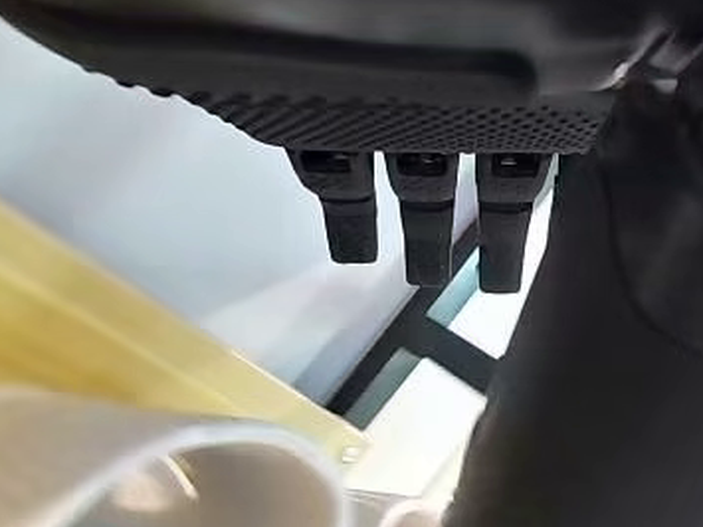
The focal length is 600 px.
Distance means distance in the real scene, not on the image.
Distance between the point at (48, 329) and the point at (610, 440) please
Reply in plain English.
Looks like 22.3 centimeters.
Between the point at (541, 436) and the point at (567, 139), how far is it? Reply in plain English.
3.8 centimeters or so.
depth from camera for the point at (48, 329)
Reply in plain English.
Estimated at 24.1 centimeters.
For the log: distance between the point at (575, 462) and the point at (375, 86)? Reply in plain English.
My estimate is 4.8 centimeters.
